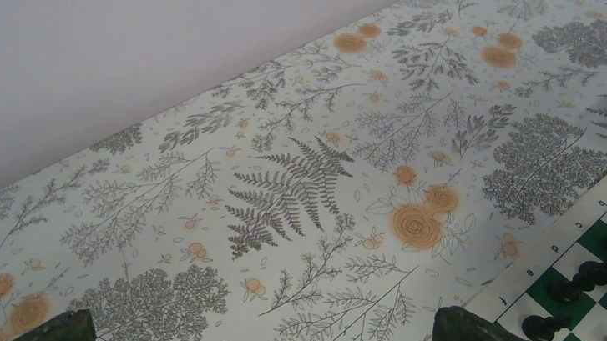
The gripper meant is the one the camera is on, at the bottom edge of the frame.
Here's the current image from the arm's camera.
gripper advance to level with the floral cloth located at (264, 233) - 20.5 cm.
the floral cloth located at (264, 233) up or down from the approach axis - Down.
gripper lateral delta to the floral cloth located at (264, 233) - 0.4 cm to the right.
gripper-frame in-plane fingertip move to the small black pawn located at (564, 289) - 23.6 cm to the right and 10.9 cm down.
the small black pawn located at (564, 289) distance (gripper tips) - 30.1 cm.
